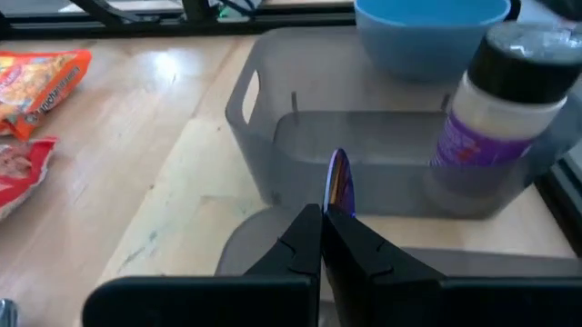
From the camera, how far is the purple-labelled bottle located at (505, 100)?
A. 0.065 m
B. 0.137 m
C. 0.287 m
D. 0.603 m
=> B. 0.137 m
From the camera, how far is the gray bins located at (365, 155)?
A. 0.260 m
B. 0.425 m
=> A. 0.260 m
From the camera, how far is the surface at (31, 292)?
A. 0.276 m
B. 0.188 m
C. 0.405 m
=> B. 0.188 m
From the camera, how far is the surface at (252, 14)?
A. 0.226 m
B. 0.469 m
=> B. 0.469 m
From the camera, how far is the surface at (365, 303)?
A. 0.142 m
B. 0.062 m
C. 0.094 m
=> B. 0.062 m
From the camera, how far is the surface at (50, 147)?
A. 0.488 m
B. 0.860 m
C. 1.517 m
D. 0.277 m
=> D. 0.277 m
